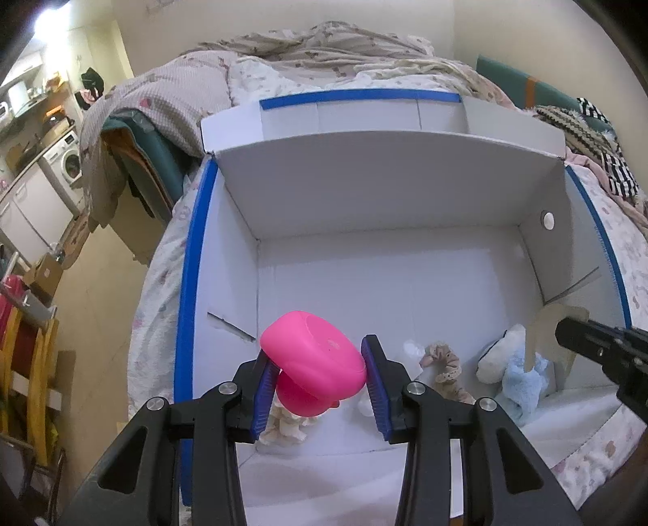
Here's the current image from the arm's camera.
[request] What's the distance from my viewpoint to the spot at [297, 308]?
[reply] 233 mm.
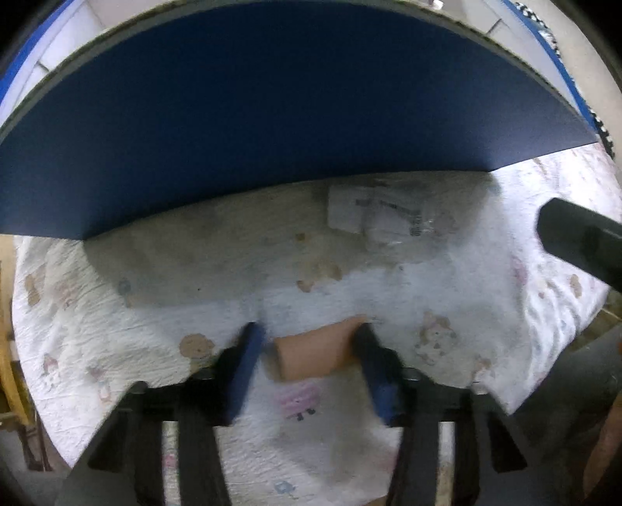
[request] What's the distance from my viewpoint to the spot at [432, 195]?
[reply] 138 mm.
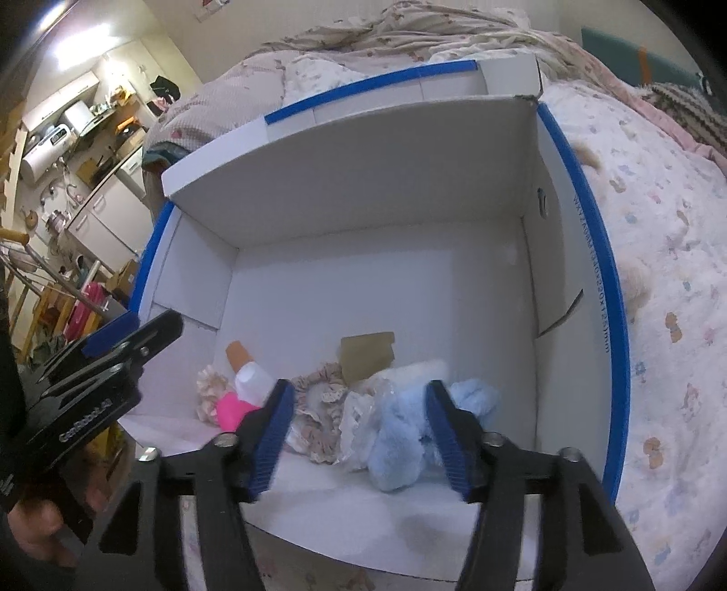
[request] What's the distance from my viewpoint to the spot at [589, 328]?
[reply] 92 mm.
